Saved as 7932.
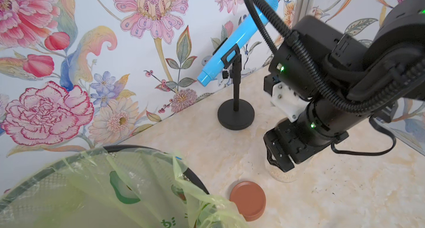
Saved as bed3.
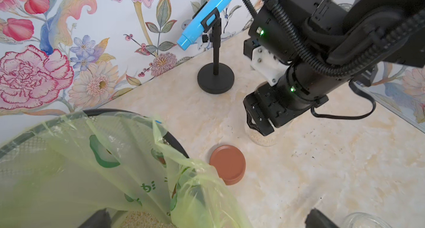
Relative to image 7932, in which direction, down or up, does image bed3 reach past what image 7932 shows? down
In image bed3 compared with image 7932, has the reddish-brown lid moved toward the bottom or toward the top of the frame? toward the top
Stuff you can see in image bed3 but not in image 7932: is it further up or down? down
